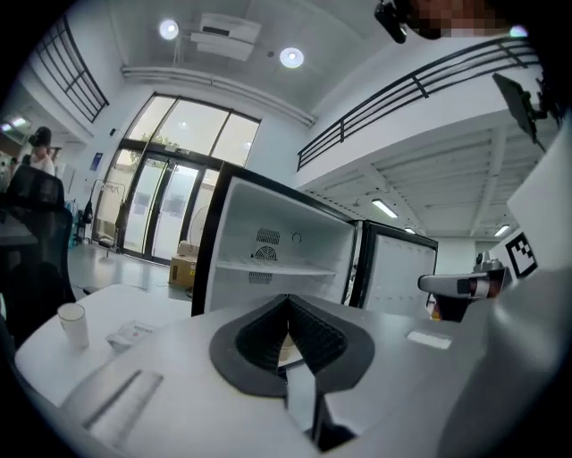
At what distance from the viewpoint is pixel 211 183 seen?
267.7cm

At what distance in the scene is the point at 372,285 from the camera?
0.346 metres

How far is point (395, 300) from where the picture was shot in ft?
1.167

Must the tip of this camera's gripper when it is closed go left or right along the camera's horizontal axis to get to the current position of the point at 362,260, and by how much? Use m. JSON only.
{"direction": "right", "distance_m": 0.213}

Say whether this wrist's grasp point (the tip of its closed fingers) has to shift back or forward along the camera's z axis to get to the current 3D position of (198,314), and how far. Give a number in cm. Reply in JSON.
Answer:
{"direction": "forward", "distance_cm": 7.1}

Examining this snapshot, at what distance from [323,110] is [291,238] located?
3.922m

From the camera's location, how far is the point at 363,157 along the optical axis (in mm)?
1468

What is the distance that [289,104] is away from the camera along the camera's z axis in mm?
2648

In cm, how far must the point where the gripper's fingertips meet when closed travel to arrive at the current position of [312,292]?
41.3

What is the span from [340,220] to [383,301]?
11.89 inches

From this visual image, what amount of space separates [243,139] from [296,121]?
1.574 m

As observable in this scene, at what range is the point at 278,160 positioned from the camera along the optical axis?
3.015 metres

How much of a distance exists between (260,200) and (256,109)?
390.7 cm

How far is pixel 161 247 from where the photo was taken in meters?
2.241

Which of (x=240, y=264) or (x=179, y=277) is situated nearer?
(x=240, y=264)

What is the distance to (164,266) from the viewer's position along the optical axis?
88.33 inches

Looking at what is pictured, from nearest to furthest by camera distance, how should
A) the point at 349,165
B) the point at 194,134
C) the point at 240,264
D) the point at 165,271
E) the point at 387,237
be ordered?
the point at 240,264
the point at 387,237
the point at 349,165
the point at 165,271
the point at 194,134

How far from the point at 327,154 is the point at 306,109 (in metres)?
2.053

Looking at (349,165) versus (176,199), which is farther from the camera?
(176,199)

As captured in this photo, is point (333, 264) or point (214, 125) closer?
point (333, 264)

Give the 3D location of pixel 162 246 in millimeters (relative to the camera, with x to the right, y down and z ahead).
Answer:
(-2597, 341, 2252)

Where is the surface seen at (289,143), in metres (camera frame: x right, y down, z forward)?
(0.079, -2.212, 3.113)

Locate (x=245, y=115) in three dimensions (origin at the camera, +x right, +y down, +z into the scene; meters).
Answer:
(-1.077, -3.034, 2.883)

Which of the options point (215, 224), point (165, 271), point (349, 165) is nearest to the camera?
point (215, 224)

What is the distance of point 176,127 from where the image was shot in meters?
2.171

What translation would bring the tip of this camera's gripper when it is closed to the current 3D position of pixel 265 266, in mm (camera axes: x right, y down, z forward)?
(-59, 37, 222)

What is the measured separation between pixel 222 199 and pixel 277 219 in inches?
9.69
